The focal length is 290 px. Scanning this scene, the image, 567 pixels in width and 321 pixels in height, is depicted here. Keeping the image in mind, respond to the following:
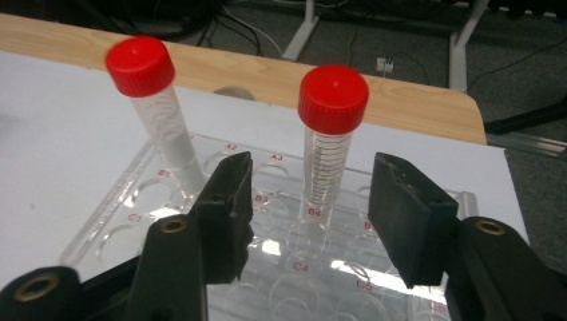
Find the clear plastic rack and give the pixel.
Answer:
(234,300)

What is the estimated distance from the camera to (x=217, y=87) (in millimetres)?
317

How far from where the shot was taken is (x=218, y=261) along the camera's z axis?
0.075m

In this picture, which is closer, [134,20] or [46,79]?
[46,79]

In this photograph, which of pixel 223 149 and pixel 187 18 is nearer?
pixel 223 149

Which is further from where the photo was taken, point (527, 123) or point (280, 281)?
point (527, 123)

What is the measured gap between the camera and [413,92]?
0.308 m

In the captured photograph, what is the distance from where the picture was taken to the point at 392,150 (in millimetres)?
236

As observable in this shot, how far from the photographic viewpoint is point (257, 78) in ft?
1.069

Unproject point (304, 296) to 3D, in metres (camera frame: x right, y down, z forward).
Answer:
(0.012, 0.076, 0.161)

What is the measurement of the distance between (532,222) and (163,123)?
111.5 centimetres

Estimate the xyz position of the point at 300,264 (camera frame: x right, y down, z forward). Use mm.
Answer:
(10, 62, 173)

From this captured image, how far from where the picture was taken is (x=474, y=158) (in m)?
0.230

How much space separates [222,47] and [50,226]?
139.5 cm

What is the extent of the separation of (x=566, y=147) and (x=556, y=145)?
2.7 centimetres

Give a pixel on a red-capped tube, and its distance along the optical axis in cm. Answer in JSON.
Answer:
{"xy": [328, 134], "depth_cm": 8.9}

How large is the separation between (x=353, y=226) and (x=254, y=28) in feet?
5.146

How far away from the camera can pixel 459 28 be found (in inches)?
60.10

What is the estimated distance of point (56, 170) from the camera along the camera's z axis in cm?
22.5
